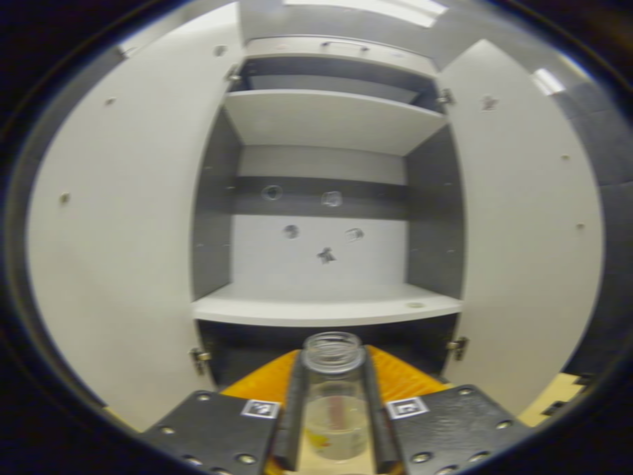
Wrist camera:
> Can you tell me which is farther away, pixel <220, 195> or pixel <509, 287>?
pixel <220, 195>
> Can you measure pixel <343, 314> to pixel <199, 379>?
approx. 0.294 m
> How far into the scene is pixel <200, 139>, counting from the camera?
approx. 0.296 m
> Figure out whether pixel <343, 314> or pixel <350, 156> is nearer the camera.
pixel <343, 314>
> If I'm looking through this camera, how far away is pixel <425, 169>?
approx. 0.500 m
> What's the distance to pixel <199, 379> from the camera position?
approx. 0.261 m
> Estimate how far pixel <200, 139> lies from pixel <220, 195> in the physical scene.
approx. 0.175 m
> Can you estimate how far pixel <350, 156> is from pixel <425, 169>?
approx. 0.222 m
